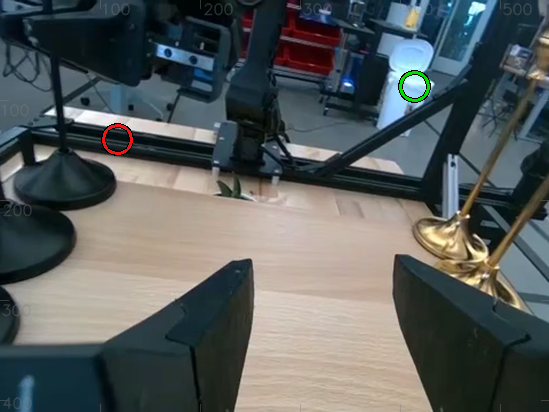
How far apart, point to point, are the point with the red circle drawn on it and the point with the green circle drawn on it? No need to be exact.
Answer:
Straight-line distance, the point with the red circle drawn on it to the point with the green circle drawn on it: 330 centimeters.
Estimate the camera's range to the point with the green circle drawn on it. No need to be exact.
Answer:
From the viewpoint of this photo, the point with the green circle drawn on it is 340 centimeters away.
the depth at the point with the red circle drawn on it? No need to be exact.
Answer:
The point with the red circle drawn on it has a depth from the camera of 68 centimeters.
